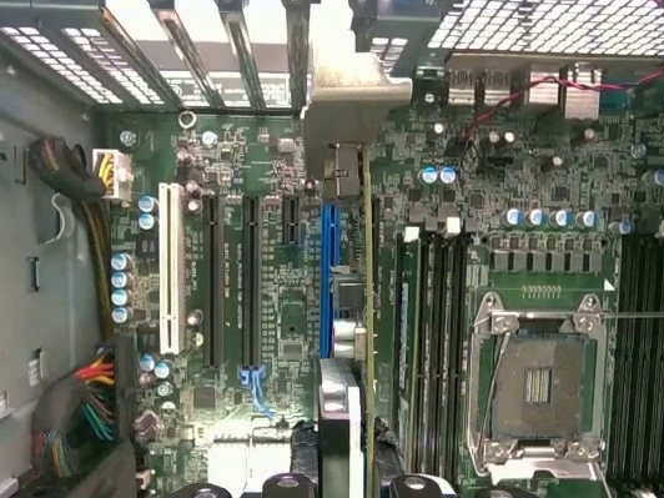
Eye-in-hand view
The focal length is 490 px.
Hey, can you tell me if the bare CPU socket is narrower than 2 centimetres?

No

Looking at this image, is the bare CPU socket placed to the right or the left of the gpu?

Right

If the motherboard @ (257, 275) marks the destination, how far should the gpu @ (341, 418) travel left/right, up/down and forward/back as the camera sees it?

Left: 3.8 centimetres, up: 4.4 centimetres, forward: 12.7 centimetres

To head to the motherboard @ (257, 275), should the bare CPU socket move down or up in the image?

Up

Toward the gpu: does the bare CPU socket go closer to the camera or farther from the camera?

Closer

